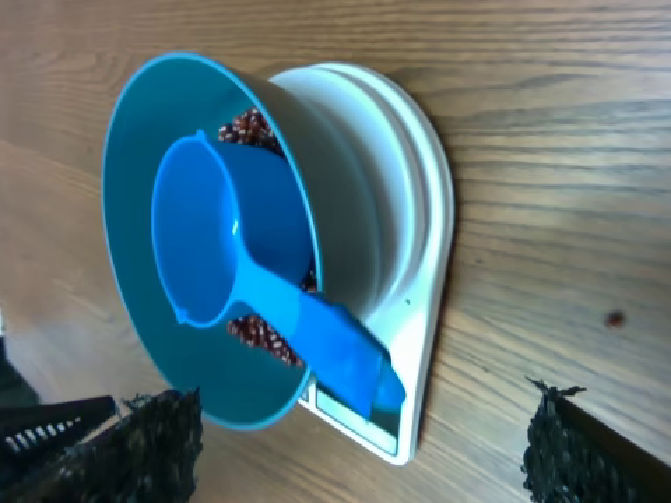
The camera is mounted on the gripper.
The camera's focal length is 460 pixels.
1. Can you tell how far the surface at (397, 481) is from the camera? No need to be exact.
around 29 centimeters
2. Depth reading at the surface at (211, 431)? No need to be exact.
around 44 centimeters
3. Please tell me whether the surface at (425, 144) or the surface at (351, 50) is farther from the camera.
the surface at (351, 50)
